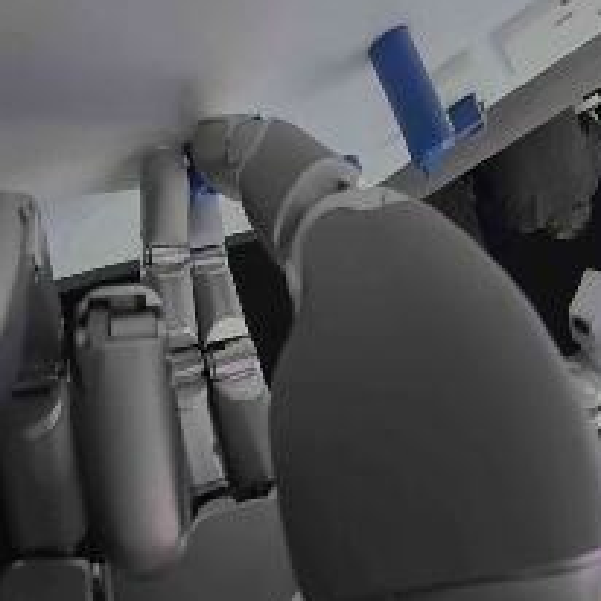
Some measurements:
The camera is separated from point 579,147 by 47.6 inches.
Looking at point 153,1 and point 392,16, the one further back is point 392,16.
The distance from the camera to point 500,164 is 53.6 inches.
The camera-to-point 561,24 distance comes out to 7.2 inches.
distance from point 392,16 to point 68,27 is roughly 4.4 inches
